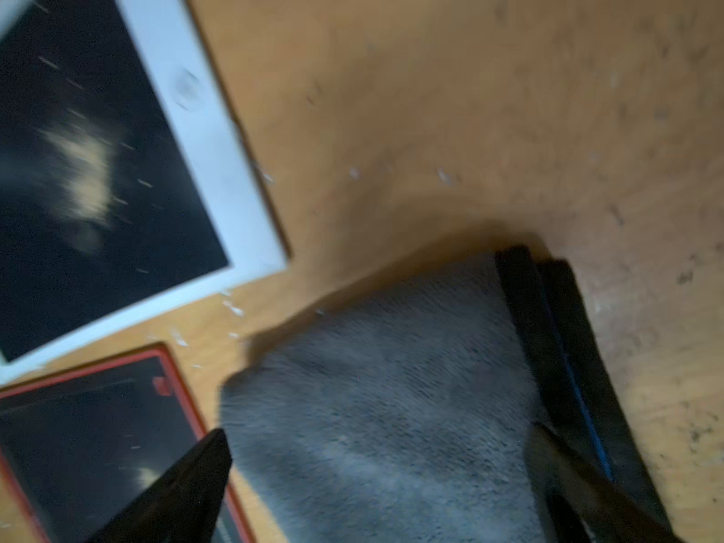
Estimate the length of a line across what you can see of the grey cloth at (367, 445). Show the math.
True size ≈ 12.6 cm
Endpoints: (250, 484), (536, 389)
Apparent size = √((536 − 250)² + (484 − 389)²) = 301 px
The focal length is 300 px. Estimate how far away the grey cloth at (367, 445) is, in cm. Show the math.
Distance = focal length × true size ÷ apparent size = 300 × 12.6 ÷ 301 = 12.6 cm
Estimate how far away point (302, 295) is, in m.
0.139
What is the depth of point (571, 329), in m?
0.104
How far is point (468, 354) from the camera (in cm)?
11.3
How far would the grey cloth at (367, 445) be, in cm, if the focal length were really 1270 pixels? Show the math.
Distance = focal length × true size ÷ apparent size = 1270 × 12.6 ÷ 301 = 53.2 cm
